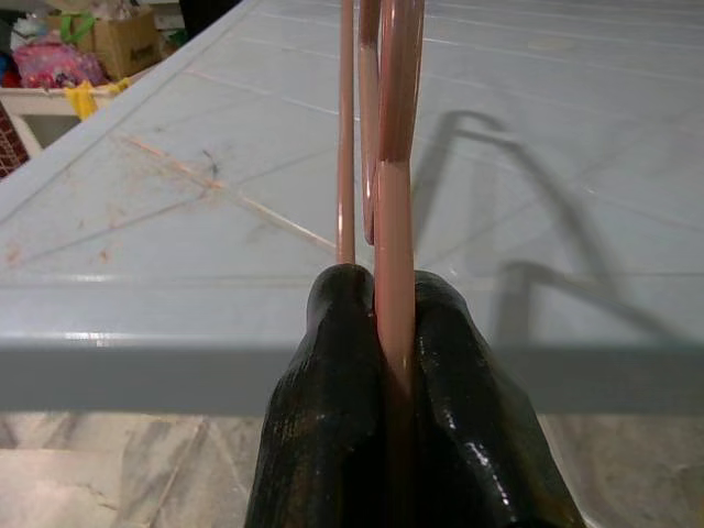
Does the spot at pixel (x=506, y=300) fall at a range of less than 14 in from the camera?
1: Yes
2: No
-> 1
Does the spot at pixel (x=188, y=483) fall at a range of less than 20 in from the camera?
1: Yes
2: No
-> 2
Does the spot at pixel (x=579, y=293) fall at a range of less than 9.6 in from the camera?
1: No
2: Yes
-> 2
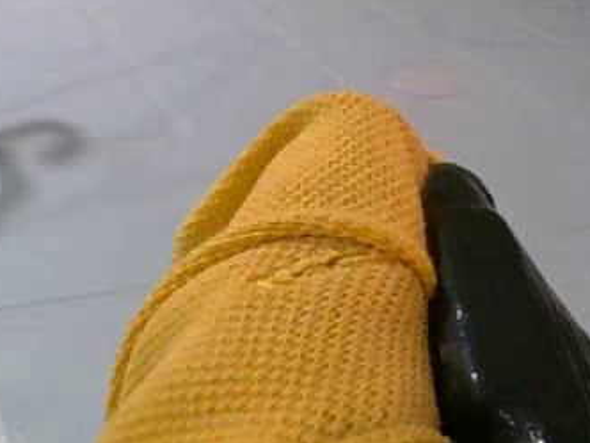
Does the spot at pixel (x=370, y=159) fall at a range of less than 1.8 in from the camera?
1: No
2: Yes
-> 1
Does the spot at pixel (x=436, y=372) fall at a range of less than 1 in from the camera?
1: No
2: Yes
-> 1
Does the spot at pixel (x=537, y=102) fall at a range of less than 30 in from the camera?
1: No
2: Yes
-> 2
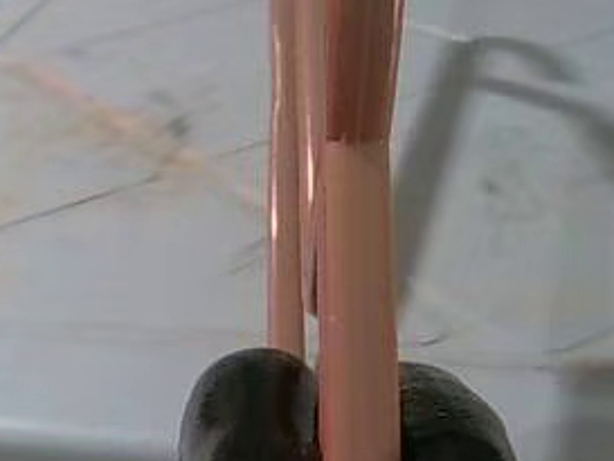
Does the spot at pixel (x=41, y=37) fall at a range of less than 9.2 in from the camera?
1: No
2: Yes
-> 1
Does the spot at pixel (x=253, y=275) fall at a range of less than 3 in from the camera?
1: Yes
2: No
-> 2
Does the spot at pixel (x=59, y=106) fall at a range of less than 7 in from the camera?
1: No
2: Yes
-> 1
